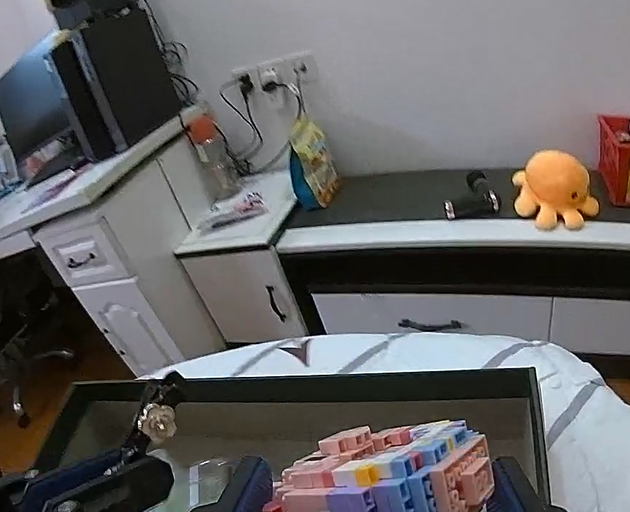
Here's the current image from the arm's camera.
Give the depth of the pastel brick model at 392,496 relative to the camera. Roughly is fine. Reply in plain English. Roughly 8 cm from the viewpoint.
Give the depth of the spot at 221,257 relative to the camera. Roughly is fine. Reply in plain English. Roughly 113 cm from the viewpoint.
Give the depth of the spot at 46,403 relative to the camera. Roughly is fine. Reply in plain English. Roughly 153 cm from the viewpoint.
